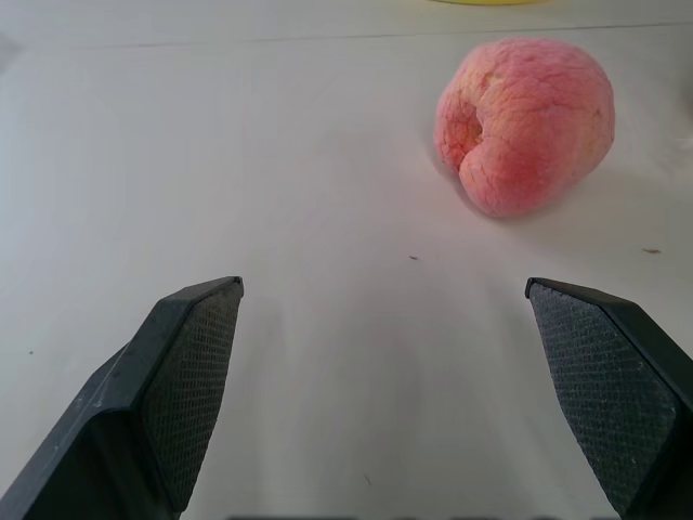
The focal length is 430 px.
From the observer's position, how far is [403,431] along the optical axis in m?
0.110

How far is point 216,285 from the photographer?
0.090 metres

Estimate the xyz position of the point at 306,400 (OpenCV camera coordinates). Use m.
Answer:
(-0.011, 0.038, 0.116)

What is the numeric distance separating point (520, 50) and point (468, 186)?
4.9 centimetres

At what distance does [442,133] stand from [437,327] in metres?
0.078

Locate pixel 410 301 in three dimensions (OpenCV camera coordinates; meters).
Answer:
(0.021, 0.013, 0.139)

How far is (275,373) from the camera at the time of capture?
12.0 cm

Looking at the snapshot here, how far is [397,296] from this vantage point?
0.462 ft

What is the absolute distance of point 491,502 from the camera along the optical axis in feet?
0.316

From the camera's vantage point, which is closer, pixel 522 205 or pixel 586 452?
pixel 586 452

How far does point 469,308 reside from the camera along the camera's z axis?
136 millimetres

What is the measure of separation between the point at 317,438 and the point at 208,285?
50 mm

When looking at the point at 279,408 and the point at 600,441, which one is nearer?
the point at 600,441

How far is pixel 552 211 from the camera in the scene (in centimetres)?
16.8

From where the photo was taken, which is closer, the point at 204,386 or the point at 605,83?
the point at 204,386

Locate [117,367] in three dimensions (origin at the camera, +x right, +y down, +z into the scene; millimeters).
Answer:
(-34, 16, 63)

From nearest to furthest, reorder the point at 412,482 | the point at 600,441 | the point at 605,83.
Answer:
the point at 600,441 → the point at 412,482 → the point at 605,83

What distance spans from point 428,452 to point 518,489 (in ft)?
0.071

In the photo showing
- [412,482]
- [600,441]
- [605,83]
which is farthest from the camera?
[605,83]

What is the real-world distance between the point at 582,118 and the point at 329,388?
0.117 metres

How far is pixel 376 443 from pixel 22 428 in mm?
95

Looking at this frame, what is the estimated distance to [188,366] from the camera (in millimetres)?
72

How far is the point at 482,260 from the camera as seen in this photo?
0.496 ft
